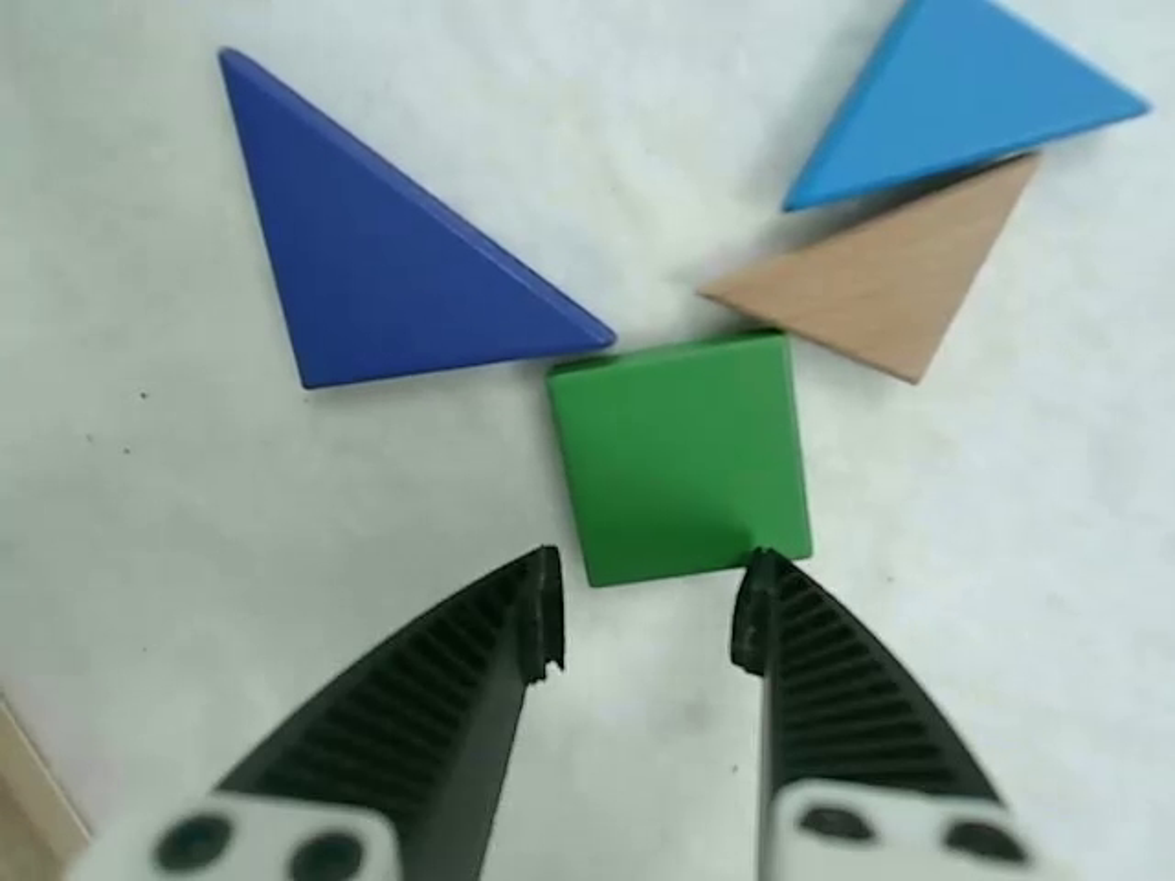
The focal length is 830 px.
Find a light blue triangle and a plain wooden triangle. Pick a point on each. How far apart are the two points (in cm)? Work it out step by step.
Light blue triangle: at (955, 92), depth ≈ 10.3 cm
Plain wooden triangle: at (891, 276), depth ≈ 11.2 cm
Offset in the image plane ≈ 2.2 cm
Depth offset = 11.2 - 10.3 = 0.9 cm
Distance = √(offset in the image plane² + depth offset²) = √(2.2² + 0.9²) = 2.4 cm
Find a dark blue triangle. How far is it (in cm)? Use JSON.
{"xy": [377, 267], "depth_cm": 11.7}
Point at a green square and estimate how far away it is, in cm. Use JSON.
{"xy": [678, 450], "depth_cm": 12.2}
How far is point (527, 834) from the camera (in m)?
0.156
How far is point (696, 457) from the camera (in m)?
0.122
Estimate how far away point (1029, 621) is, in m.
0.135
